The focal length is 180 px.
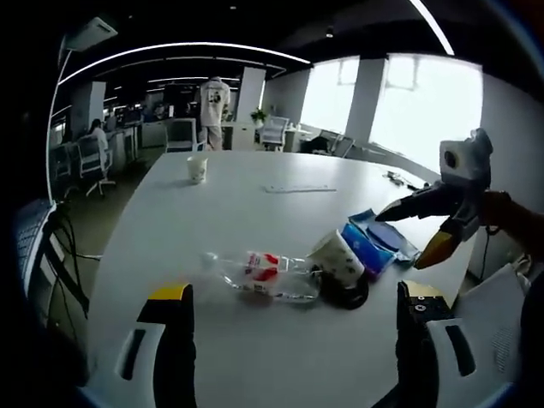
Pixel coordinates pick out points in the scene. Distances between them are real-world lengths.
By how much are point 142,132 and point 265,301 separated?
5.041 m

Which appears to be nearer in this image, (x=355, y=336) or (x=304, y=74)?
(x=355, y=336)

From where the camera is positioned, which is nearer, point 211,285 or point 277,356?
point 277,356

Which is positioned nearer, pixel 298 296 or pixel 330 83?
pixel 298 296

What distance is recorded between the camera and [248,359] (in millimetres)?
156

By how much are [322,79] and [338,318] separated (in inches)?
184.73

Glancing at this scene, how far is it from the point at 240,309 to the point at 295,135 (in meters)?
3.433

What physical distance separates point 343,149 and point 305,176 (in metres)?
1.640

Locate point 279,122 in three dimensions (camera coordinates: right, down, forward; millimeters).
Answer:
(120, -1546, 3185)

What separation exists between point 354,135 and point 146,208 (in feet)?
10.986

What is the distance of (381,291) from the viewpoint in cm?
26.1

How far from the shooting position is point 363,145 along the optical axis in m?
2.730

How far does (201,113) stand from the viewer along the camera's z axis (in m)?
2.145

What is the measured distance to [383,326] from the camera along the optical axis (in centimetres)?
19.6

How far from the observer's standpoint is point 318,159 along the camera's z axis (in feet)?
3.794

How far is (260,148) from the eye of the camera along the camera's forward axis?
10.882ft

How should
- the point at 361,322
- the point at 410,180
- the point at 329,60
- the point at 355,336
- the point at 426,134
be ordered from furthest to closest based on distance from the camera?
1. the point at 329,60
2. the point at 426,134
3. the point at 410,180
4. the point at 361,322
5. the point at 355,336

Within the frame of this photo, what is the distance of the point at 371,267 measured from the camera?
0.299m

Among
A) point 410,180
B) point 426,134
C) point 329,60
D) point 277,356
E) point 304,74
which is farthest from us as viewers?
point 304,74

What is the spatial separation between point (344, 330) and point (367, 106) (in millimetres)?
3384

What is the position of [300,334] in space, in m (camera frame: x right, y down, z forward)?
(0.033, 0.173, 0.193)

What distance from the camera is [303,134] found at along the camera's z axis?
11.003 ft

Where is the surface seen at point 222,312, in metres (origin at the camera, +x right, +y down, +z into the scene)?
(-0.072, 0.148, 0.212)
